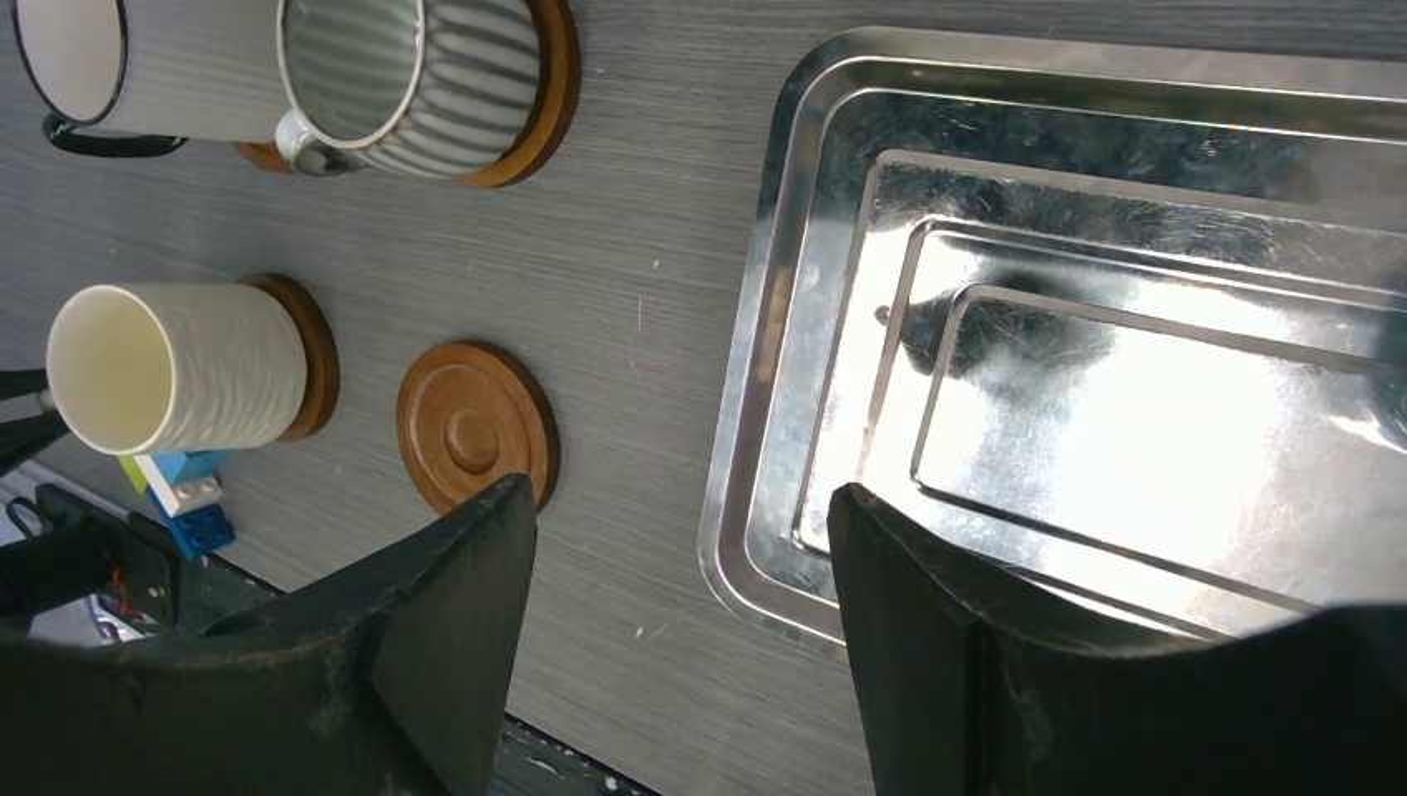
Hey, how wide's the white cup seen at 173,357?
8.8 centimetres

